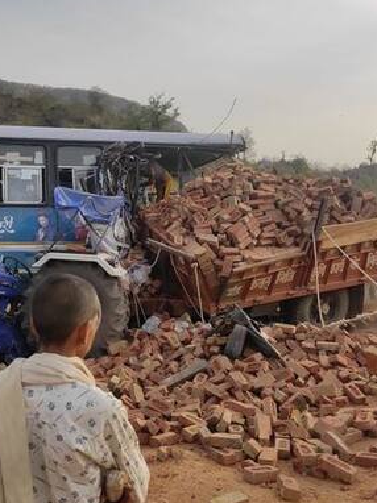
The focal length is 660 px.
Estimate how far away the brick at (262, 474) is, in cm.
416.4
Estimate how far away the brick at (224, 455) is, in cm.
448.8
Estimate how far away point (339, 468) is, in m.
4.21
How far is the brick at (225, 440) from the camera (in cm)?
464.1
